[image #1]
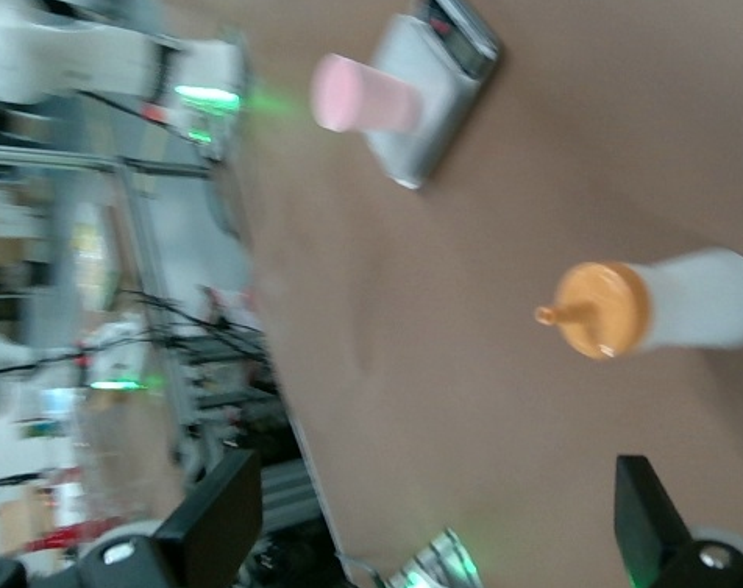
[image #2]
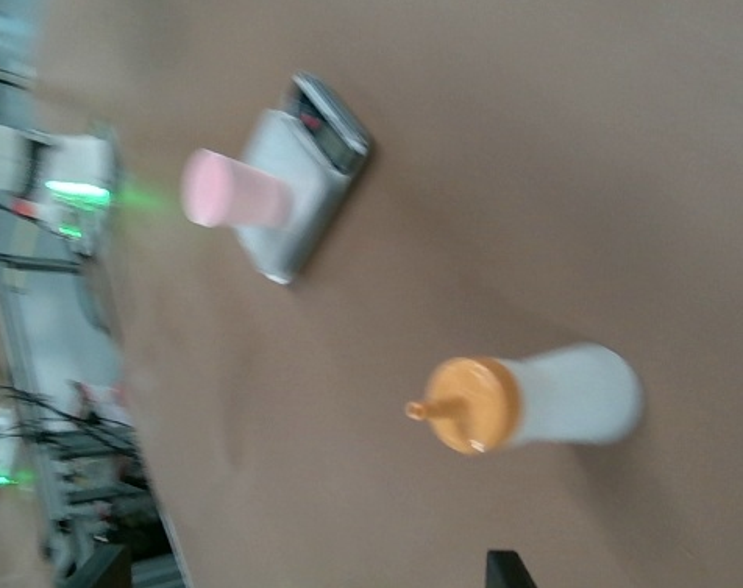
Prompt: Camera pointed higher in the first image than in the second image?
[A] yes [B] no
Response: B

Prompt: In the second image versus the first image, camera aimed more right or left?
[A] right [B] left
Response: A

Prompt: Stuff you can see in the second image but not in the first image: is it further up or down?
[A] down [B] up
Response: B

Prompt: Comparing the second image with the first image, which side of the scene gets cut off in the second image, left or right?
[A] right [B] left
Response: B

